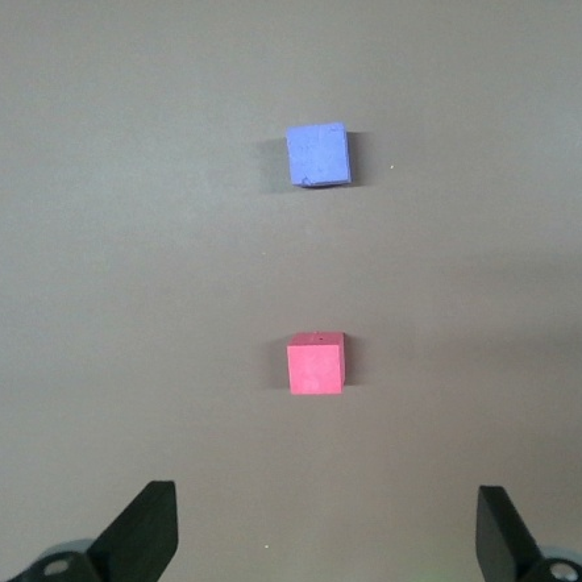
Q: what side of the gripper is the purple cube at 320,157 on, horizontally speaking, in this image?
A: Left
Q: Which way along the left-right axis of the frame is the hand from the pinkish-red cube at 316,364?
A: Right
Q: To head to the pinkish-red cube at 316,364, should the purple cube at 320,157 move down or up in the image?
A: Down
